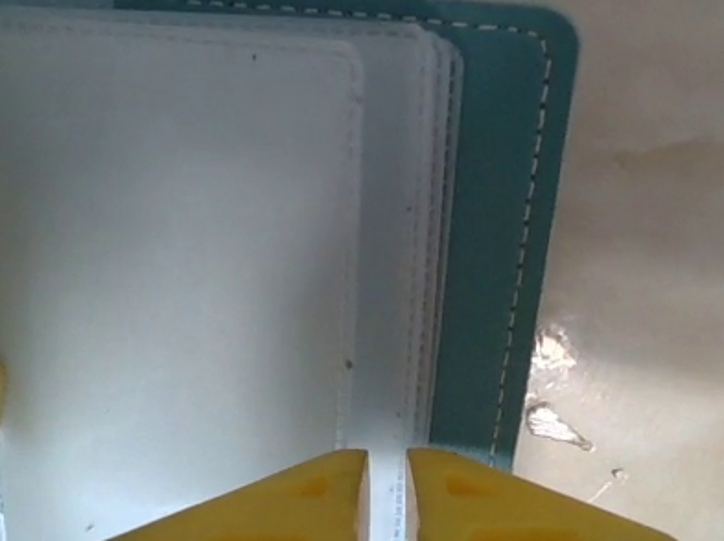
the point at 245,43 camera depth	8.8 centimetres
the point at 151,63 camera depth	8.9 centimetres
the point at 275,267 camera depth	9.8 centimetres
